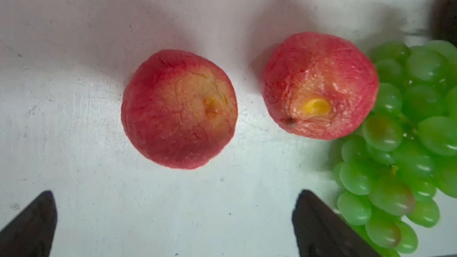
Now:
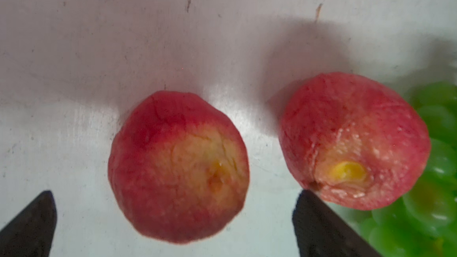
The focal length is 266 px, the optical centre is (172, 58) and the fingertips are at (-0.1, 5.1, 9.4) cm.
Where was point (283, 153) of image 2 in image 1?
[265, 102]
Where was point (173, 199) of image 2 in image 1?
[178, 121]
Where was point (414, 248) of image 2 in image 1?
[374, 175]
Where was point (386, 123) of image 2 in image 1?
[342, 62]
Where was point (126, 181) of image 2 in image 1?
[138, 115]
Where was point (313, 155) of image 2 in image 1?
[288, 94]
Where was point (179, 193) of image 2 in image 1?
[183, 116]
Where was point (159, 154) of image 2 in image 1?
[166, 88]
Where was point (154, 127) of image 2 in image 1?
[160, 69]
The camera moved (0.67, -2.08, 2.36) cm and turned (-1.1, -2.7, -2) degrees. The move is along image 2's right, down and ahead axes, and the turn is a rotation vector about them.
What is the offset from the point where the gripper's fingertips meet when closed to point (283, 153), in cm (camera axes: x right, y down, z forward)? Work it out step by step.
In image 1: (265, 102)
Lens distortion: small
With the camera's turn undone = (265, 102) rotated by (1.1, 2.7, 2) degrees = (277, 101)
Parallax in y = 101 - 153 = -52 px
Pixels from centre = 101 - 58 = 43 px
Depth = (focal length · move down - pixels from centre · move ahead) / parallax = (266 · (-2.08) - 43 · 2.36) / (-52) = (-553.28 - 101.48) / (-52) = -654.76 / (-52) = 12.6 cm
Right of the camera ≈ 5.3 cm
Down from the camera ≈ 4.2 cm
Offset = (right, down, depth) - fingertips = (5.3, 4.2, 12.6) - (-0.1, 5.1, 9.4) = (5.4, -0.9, 3.2) cm
Would closing now pinch that exact spot? no
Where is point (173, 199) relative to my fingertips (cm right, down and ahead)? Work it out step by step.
In image 1: (178, 121)
Lens distortion: small
With the camera's turn undone = (178, 121) rotated by (1.1, 2.7, 2) degrees = (188, 116)
Parallax in y = 116 - 199 = -83 px
Pixels from centre = 116 - 58 = 58 px
Depth = (focal length · move down - pixels from centre · move ahead) / parallax = (266 · (-2.08) - 58 · 2.36) / (-83) = (-553.28 - 136.88) / (-83) = -690.16 / (-83) = 8.3 cm
Right of the camera ≈ 0.0 cm
Down from the camera ≈ 4.1 cm
Offset = (right, down, depth) - fingertips = (0.0, 4.1, 8.3) - (-0.1, 5.1, 9.4) = (0.1, -1.0, -1.1) cm
Would closing now pinch that exact spot? maybe
